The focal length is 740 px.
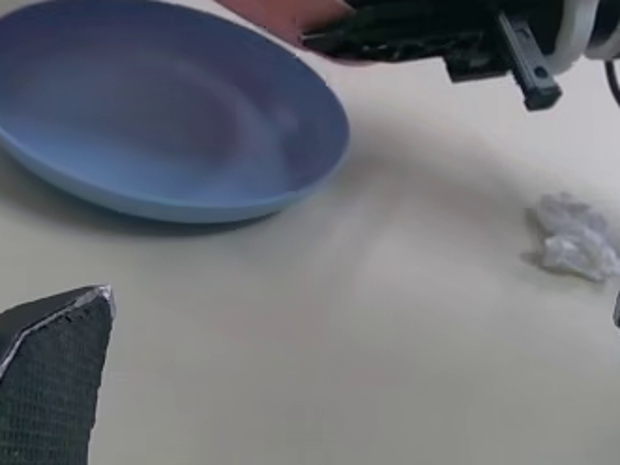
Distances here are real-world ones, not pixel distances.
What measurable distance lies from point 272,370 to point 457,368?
0.082m

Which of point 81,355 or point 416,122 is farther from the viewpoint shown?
point 416,122

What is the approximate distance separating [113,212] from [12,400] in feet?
0.858

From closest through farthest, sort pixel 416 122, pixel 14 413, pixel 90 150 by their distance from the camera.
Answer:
pixel 14 413, pixel 90 150, pixel 416 122

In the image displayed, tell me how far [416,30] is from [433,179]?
0.307 feet

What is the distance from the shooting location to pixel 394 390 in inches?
11.58

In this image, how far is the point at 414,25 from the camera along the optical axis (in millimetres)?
356

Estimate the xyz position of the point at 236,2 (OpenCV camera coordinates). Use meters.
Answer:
(-0.036, -0.112, 0.363)

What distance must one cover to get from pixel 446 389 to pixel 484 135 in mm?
221

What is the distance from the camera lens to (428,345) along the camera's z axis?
31.9cm

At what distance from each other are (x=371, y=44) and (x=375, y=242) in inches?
3.82

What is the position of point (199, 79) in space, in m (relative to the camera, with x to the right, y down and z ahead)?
(-0.064, -0.088, 0.427)

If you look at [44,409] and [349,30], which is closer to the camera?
[44,409]

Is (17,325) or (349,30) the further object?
(349,30)

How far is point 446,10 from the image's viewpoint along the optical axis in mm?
354

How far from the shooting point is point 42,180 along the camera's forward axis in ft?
1.070

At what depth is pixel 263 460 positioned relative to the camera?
9.99 inches

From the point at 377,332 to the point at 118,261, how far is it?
112mm

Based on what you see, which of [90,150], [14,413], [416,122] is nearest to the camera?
[14,413]

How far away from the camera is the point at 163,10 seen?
1.467ft

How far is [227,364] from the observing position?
0.921 ft

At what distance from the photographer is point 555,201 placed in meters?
0.428

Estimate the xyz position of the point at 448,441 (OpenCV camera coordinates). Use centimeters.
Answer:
(5.2, 7.9, 28.1)
